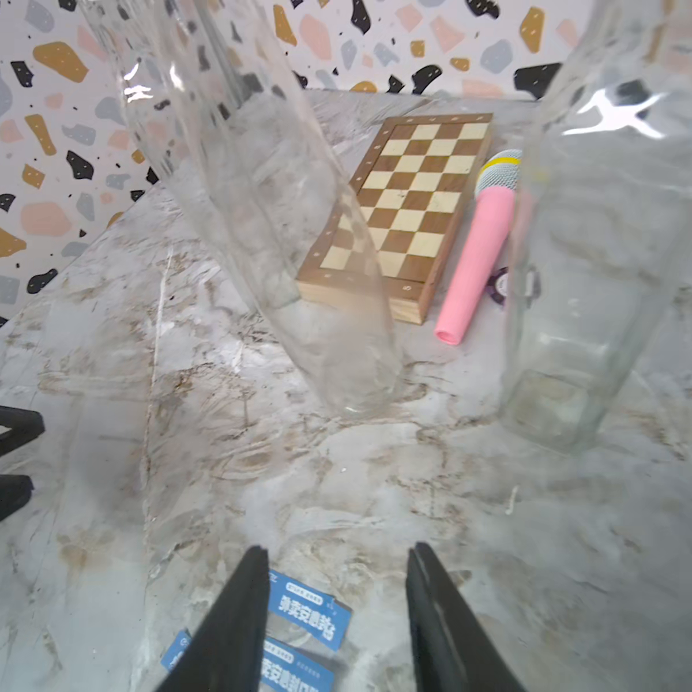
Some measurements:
Quick check: fingertips to the pink toy microphone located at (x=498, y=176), along the approach axis, how far? Tell me briefly.

Something like 287 millimetres.

which way to nudge the arm for the blue label located at (x=306, y=606), left or right
Answer in a sentence.

I'd say left.

Tell me the gap between the fingertips and the bottle located at (x=644, y=138). Tell me briefly.

131 millimetres from the fingertips.

Is the pink toy microphone further left than the gripper is?

No

What forward distance along the tool axis separates the fingertips from the blue label located at (x=306, y=606)? Tell me briefly.

Something like 84 millimetres.

